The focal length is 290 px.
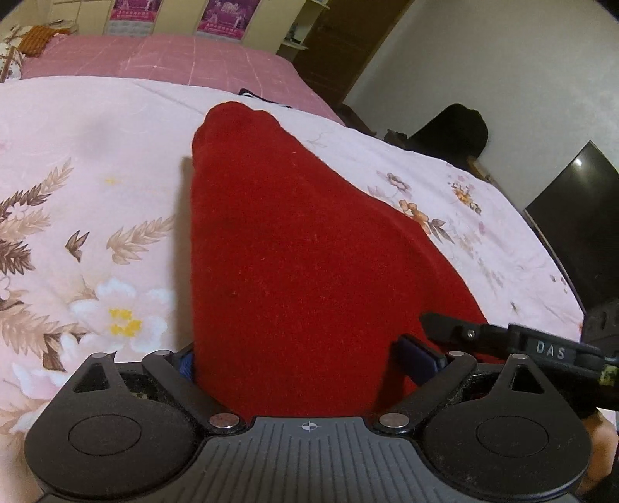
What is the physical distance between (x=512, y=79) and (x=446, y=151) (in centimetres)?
90.9

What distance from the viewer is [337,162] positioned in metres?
0.33

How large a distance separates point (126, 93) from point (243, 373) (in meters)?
0.33

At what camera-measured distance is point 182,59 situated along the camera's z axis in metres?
0.90

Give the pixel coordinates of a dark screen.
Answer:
(572, 228)

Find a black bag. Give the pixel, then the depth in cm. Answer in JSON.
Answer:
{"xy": [452, 132], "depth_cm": 191.9}

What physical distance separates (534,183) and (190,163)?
222.2 centimetres

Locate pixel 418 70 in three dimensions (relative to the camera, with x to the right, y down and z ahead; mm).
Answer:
(1055, -1995, 2260)

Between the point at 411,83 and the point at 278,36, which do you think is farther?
the point at 411,83

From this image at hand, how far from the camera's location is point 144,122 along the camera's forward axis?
0.22 m

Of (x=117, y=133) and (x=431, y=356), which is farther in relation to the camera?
(x=117, y=133)

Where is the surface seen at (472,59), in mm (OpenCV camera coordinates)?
(1404, -1854, 1755)

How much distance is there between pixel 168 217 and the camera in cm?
17.7

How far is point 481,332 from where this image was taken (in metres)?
0.16

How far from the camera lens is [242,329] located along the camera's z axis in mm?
110

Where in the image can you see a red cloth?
(294,252)

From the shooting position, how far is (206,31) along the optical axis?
1.56m

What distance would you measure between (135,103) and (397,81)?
3.10 m

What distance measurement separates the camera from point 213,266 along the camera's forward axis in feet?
0.40

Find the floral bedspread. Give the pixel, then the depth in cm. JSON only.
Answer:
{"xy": [97, 201], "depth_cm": 15.5}

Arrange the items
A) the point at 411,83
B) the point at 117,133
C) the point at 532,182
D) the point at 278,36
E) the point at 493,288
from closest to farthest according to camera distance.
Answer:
the point at 117,133
the point at 493,288
the point at 532,182
the point at 278,36
the point at 411,83

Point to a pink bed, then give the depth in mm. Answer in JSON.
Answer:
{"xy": [155, 58], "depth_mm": 815}
